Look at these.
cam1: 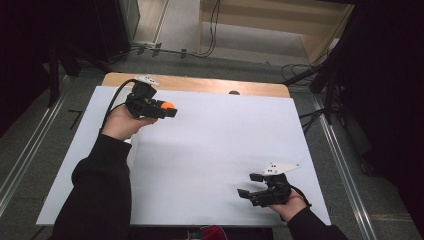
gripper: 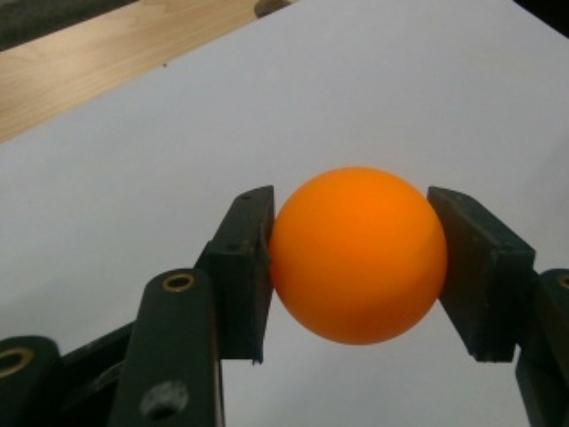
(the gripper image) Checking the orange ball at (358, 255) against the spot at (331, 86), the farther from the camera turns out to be the spot at (331, 86).
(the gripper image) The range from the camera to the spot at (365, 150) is 31.3 cm.
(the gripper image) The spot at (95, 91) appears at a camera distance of 33.0 cm.
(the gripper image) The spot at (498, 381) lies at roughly 23.9 cm from the camera.
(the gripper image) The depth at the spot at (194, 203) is 27.3 cm.
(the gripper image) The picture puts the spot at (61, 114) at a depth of 29.4 cm.
